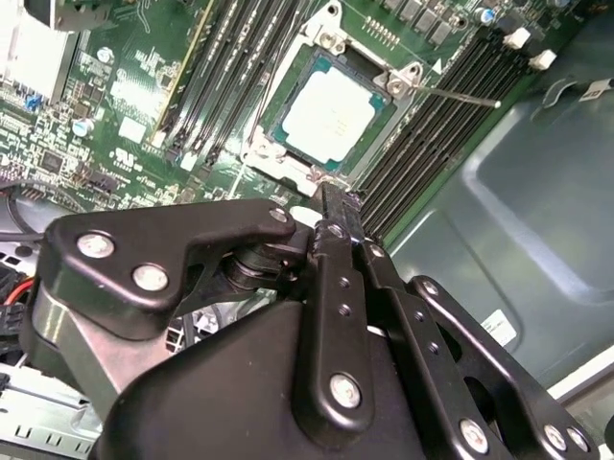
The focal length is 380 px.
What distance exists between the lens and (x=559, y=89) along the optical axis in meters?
0.198

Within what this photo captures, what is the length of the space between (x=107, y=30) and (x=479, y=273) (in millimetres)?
231

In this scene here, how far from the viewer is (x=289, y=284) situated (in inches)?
4.55

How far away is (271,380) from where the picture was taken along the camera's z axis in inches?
2.58

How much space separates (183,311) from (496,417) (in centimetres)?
8.0

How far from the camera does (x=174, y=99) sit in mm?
204

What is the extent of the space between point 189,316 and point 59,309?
17.8cm

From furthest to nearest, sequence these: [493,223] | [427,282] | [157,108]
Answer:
1. [157,108]
2. [493,223]
3. [427,282]

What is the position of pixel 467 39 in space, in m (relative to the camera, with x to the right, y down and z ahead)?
(0.089, -0.103, 0.205)

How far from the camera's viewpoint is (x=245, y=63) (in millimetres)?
207

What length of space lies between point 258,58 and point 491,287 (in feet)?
0.552

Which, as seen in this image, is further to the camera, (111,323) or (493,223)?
(493,223)

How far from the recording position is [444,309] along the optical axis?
0.363ft

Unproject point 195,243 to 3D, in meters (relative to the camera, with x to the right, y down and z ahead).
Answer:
(-0.024, 0.004, 0.084)

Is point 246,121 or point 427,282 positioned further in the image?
point 246,121

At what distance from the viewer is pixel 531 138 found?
208 mm

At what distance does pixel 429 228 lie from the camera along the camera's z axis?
247 millimetres

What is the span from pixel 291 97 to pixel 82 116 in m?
0.121

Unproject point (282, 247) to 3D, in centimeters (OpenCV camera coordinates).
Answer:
(-0.7, 0.6, 11.0)

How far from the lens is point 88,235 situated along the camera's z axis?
70mm

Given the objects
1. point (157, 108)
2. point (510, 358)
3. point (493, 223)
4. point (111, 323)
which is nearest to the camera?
point (111, 323)

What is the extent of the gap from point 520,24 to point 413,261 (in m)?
0.145
